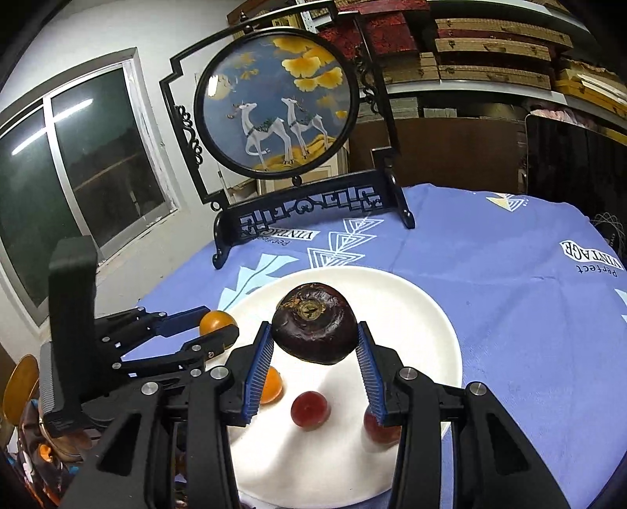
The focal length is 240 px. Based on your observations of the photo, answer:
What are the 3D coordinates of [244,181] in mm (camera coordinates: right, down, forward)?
(-461, -558, 1461)

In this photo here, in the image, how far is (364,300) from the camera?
0.268 metres

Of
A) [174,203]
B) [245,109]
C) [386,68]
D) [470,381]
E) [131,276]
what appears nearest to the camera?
[470,381]

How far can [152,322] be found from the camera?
0.564 feet

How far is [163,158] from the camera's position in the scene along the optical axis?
3.450ft

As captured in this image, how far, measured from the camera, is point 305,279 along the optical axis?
0.298 m

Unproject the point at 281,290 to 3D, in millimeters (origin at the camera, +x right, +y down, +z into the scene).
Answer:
(-42, 30, 298)

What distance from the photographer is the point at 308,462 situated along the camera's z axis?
5.63 inches

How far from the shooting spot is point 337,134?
1.253 feet

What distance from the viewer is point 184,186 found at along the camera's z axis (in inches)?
46.10

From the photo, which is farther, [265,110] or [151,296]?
[151,296]

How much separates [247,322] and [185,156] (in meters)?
0.364

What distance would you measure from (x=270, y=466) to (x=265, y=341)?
0.135 m

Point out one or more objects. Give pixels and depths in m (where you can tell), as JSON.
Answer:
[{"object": "orange citrus fruit", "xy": [218, 320], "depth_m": 0.191}, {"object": "larger red fruit", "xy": [378, 428]}, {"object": "small red fruit", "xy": [309, 409], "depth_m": 0.162}, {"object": "dark purple-brown wrinkled fruit", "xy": [314, 322], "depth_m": 0.112}, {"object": "mandarin", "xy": [272, 385], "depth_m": 0.188}, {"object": "plate", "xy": [426, 313], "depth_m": 0.210}]

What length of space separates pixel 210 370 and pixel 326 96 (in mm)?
430

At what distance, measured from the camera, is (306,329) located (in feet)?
0.360

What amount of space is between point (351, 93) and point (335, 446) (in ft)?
1.572

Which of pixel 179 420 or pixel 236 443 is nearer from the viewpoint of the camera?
pixel 179 420
